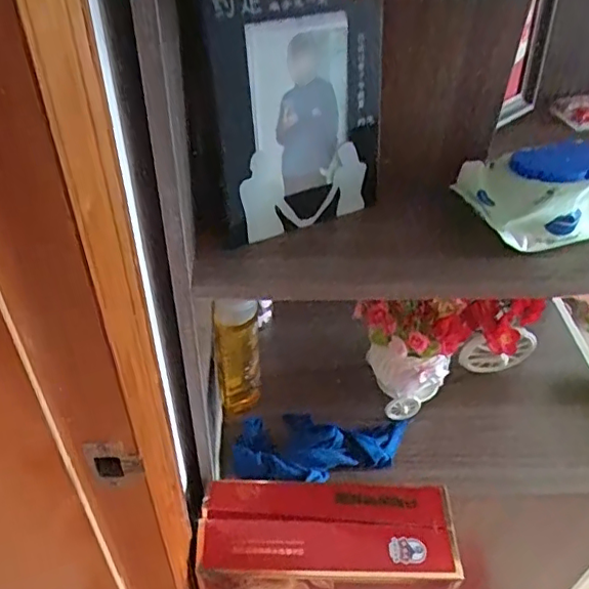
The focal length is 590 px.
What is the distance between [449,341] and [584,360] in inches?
12.28

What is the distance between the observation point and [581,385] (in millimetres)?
909

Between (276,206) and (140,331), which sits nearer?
(140,331)

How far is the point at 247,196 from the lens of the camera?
532 millimetres

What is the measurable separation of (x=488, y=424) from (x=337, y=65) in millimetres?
569

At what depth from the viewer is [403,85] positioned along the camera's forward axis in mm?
560

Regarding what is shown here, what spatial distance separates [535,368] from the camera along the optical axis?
3.064ft

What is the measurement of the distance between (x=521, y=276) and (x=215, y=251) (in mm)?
288

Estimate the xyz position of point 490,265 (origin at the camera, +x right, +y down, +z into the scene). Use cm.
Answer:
(18.0, -2.6, 54.5)

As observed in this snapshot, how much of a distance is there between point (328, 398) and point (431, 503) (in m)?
0.22

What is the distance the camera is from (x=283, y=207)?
0.56 meters

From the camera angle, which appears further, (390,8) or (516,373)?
(516,373)

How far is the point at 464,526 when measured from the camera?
2.530 feet

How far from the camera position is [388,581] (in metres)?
0.63

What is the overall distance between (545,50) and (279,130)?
417 mm

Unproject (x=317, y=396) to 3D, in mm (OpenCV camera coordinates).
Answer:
(33, 150, 855)

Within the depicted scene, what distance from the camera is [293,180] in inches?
21.80

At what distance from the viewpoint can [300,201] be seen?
56.7cm

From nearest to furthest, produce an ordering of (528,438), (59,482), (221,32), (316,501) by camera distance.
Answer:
(221,32) → (59,482) → (316,501) → (528,438)

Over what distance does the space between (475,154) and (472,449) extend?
42.4 centimetres

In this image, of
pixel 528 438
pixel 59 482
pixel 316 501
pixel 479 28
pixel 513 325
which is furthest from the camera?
pixel 528 438

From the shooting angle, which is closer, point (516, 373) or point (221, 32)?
point (221, 32)

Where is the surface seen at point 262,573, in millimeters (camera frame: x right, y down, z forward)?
(-34, 298, 619)
